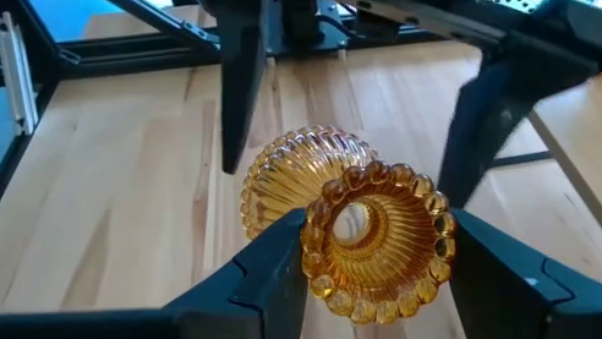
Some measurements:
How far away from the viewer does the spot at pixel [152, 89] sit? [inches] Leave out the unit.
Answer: 23.1
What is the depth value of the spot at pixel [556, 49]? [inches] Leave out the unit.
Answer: 5.1
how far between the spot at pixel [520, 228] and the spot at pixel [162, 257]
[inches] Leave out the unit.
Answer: 14.3
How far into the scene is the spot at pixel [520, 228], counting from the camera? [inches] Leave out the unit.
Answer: 15.2
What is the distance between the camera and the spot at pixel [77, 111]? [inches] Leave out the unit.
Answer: 22.4
